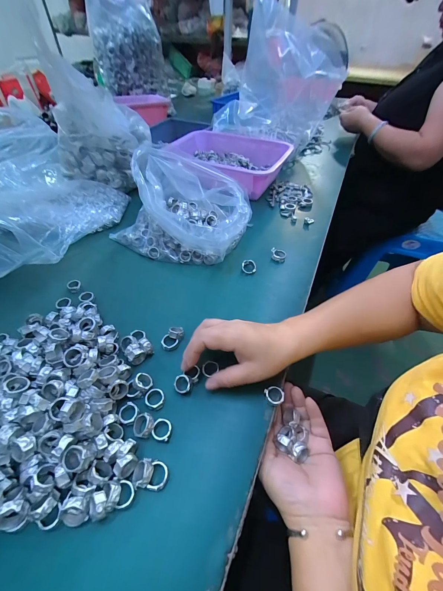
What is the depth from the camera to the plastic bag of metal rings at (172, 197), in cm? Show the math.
Edge pixels: (131, 168), (252, 213)
Real size across the line of sight ≈ 24.1 cm
Size in pixels = √((252 − 131)² + (213 − 168)²) = 129 px
Focal length ≈ 260 px
Depth = focal length × real size ÷ size in pixels = 260 × 24.1 ÷ 129 = 48.6 cm
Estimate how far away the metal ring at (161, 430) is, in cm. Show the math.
Edge pixels: (161, 418), (161, 442)
Real size across the line of sight ≈ 2.5 cm
Size in pixels = 442 − 418 = 24 px
Depth = focal length × real size ÷ size in pixels = 260 × 2.5 ÷ 24 = 27.1 cm
